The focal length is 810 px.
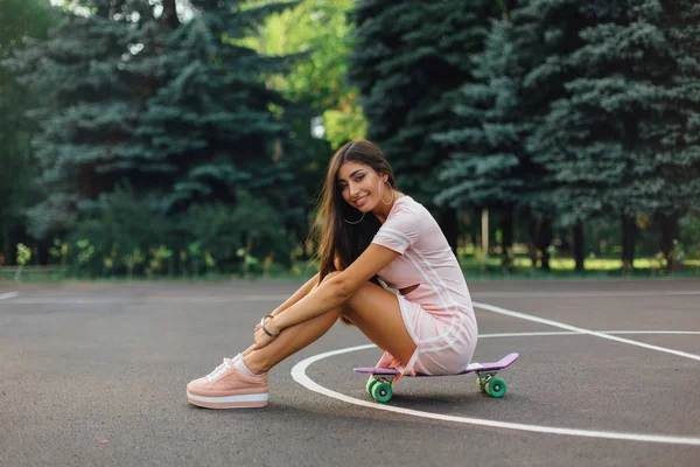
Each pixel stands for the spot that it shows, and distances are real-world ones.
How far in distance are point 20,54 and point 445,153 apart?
13.4 m

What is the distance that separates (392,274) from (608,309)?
7695 millimetres

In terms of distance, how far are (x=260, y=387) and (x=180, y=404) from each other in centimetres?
62

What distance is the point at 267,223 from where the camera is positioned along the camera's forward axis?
865 inches

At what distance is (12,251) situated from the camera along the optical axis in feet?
123

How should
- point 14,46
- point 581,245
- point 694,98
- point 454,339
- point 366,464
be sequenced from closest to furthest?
point 366,464 < point 454,339 < point 694,98 < point 581,245 < point 14,46

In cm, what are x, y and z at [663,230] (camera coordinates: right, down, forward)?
(869, -8, 2236)

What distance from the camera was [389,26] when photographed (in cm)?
2483

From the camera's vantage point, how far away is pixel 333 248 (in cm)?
507

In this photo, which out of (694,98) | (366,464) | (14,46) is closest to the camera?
(366,464)

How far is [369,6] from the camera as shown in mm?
25250

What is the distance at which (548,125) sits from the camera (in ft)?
70.5

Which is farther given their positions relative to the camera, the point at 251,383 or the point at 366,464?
the point at 251,383

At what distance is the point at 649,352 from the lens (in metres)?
7.34

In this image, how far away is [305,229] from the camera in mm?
28344

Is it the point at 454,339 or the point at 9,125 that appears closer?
the point at 454,339

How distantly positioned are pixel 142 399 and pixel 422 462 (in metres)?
2.36

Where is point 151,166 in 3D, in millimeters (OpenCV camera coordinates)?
(-5822, -1963, 23594)

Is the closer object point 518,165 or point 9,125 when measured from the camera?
point 518,165

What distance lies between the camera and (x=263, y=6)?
25344 mm

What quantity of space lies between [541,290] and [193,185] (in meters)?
11.1

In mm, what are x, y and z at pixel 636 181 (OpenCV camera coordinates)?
(7217, -1308, 20312)

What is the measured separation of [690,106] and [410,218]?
18050 mm
